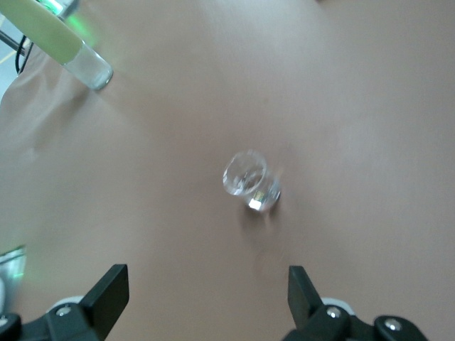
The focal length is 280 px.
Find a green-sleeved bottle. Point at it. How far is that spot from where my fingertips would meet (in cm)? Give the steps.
Where the fingertips would meet: pixel (211, 272), depth ~ 16.4 cm
Green-sleeved bottle: pixel (53, 39), depth ~ 52.6 cm
Ahead = object depth - fingertip depth = 52.6 - 16.4 = 36.2 cm
Right of the fingertips ~ -32.9 cm
Down from the fingertips ~ -31.6 cm
Distance = sqrt(ahead**2 + right**2 + down**2) = sqrt(36.2**2 + (-32.9)**2 + (-31.6)**2) = 58.2 cm
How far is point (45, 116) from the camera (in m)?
0.695
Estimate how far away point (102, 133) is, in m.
0.547
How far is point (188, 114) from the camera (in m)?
0.455
